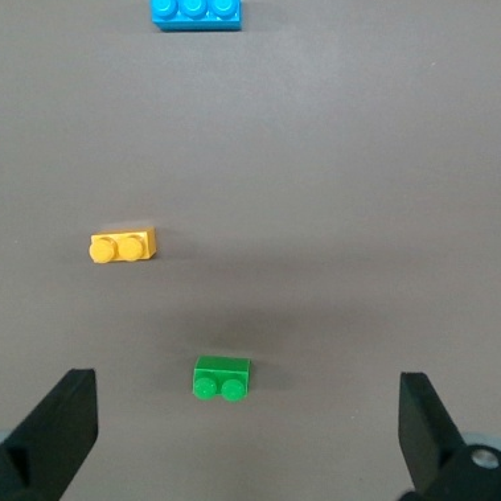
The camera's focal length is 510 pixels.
Operator: If you rotated this photo by 180 degrees, would the blue three-stud brick at <197, 8> be the lower of the two, compared with the green two-stud brick at <222, 376>?
Robot: yes
Operator: If crop_x is updated from the green two-stud brick at <222, 376>'s center x to the yellow block at <123, 247>'s center x, does the crop move toward the right or left?
Robot: left
Operator: Which way do you tap the yellow block at <123, 247>, left or right in this view, to close the gap between it and the green two-stud brick at <222, 376>?
Robot: right
